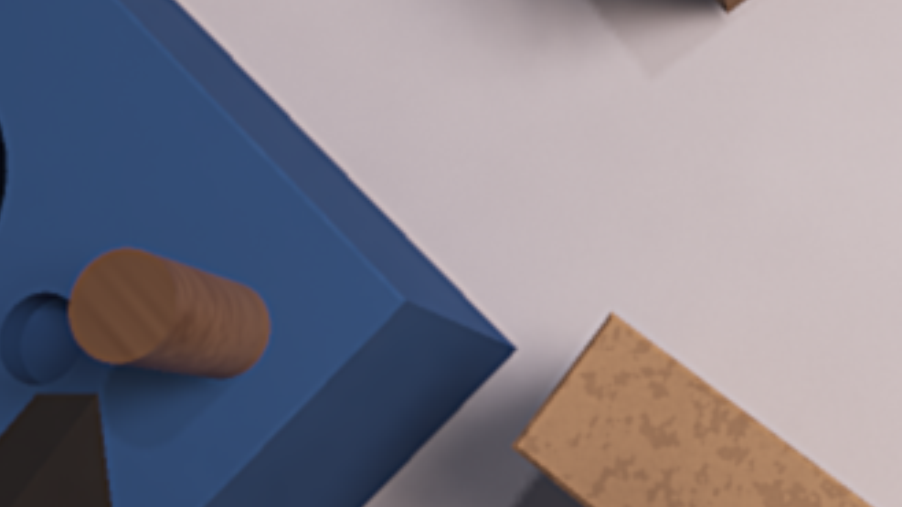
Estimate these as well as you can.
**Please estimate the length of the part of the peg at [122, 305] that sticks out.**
roughly 2.6 cm

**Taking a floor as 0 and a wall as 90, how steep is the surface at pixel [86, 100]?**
roughly 0 degrees

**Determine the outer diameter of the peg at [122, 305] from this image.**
roughly 1.2 cm

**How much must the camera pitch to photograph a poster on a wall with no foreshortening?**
roughly 73 degrees

